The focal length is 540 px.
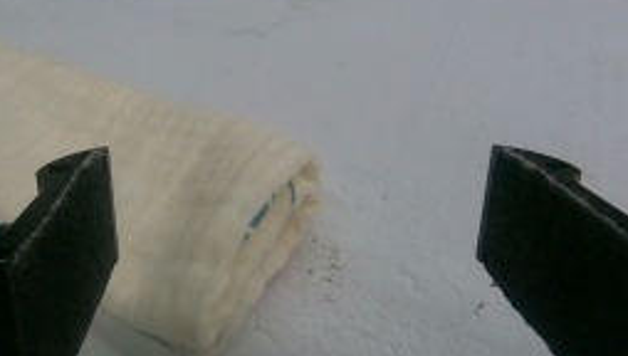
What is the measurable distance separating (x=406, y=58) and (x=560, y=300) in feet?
0.57

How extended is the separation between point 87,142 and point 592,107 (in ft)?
0.65

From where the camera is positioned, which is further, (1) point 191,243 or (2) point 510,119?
(2) point 510,119

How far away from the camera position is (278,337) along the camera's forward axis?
151 mm

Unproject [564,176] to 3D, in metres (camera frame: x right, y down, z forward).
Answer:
(0.038, 0.000, 0.089)

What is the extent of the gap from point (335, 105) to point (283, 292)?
0.287ft

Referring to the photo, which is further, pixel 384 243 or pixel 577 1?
pixel 577 1

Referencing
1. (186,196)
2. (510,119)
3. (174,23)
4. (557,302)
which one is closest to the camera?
(557,302)

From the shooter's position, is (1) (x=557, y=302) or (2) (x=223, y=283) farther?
(2) (x=223, y=283)

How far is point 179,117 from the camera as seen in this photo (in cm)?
17.5

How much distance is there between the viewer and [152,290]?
0.13 m

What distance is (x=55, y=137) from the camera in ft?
0.54

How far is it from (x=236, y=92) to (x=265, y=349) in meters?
0.11

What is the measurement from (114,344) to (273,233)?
53 mm

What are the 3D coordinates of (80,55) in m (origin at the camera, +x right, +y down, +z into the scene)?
(-0.103, -0.054, 0.224)

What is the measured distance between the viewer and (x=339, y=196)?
0.614ft

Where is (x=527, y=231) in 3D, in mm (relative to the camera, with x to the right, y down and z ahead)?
(35, 9, 94)

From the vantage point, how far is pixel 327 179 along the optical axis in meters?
0.19

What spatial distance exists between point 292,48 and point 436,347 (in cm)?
14.3

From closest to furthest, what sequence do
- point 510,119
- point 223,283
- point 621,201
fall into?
point 223,283
point 621,201
point 510,119

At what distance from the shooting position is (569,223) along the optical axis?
84mm

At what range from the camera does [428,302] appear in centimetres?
16.4

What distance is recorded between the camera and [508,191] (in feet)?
0.33
